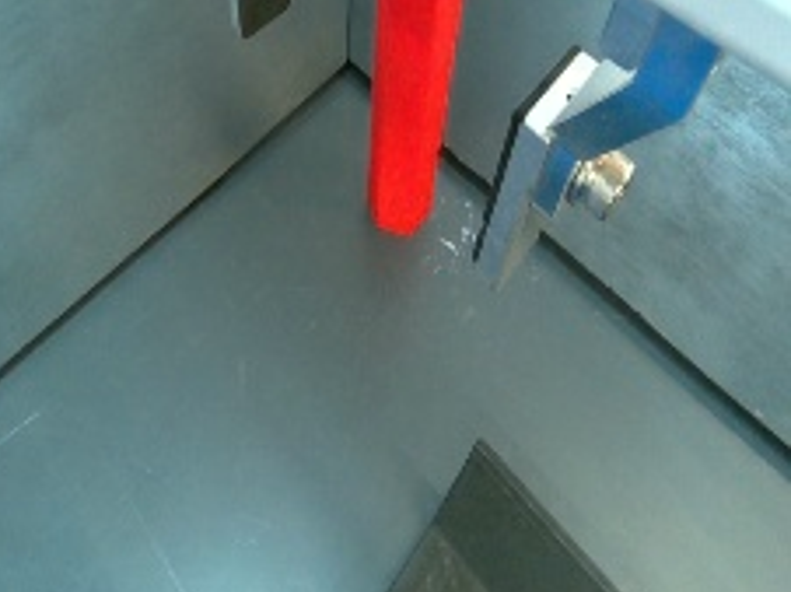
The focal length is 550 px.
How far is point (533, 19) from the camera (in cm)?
34.1
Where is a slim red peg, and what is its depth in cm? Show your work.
Location: (414, 71)
Edge pixels: (374, 62), (451, 67)
Size in the image = √((451 - 374)² + (67 - 62)²) = 77 px
Actual size ≈ 3.9 cm
Depth = focal length · actual size / size in the image = 550 · 3.9 / 77 = 27.9 cm
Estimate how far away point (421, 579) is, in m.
0.255
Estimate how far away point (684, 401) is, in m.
0.298
